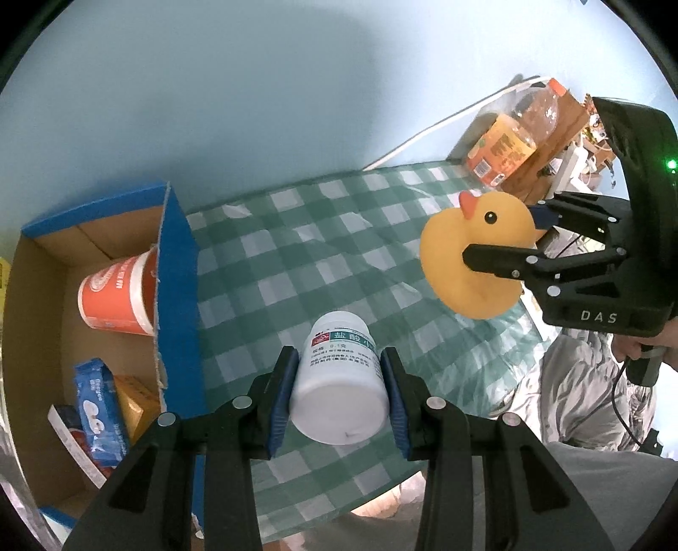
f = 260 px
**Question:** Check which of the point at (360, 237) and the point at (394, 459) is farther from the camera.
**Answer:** point at (360, 237)

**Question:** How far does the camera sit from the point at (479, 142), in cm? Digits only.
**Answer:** 35.7

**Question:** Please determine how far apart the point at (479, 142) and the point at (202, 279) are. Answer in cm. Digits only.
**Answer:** 47.1

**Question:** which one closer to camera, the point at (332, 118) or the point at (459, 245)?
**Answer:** point at (459, 245)

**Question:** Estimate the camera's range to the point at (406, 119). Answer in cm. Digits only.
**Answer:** 29.0

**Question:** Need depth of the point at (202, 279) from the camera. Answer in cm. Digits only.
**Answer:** 25.6

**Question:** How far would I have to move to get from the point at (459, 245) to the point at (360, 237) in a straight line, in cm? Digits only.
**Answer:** 15.8

